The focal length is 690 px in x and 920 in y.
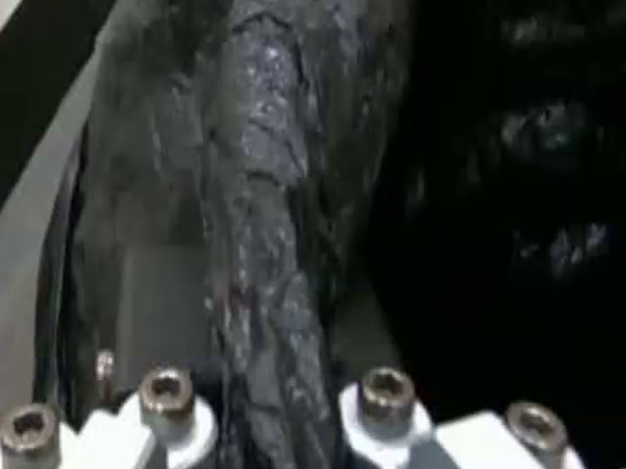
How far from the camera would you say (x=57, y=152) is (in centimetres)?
46.9

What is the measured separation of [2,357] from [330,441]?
0.350 meters

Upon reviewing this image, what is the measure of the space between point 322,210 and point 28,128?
0.391 m

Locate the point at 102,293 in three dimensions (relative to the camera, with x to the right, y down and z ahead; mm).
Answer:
(-42, 9, 131)

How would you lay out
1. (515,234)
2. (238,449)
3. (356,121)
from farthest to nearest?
(515,234)
(356,121)
(238,449)

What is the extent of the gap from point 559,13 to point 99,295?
12.3 cm

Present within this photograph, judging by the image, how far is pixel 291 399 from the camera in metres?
0.094

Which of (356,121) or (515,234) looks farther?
(515,234)

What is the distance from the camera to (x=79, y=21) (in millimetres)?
509

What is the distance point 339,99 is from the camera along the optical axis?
0.380 feet

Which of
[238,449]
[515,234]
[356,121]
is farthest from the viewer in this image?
[515,234]

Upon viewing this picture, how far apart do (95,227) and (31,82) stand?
13.99 inches

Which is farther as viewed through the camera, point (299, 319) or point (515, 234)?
point (515, 234)

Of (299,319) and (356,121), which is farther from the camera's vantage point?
(356,121)

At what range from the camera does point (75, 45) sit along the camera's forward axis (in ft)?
1.657

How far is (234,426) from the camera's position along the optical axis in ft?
0.307

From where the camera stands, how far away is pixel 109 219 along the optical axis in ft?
0.432

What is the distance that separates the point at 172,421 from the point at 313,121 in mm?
43

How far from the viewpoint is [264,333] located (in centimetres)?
9.6

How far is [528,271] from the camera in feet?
0.688

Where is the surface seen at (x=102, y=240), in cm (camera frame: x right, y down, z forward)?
(-4.2, 0.1, 13.2)

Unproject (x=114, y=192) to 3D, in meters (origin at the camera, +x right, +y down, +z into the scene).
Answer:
(-0.039, -0.006, 0.132)

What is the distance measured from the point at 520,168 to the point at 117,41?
114 mm
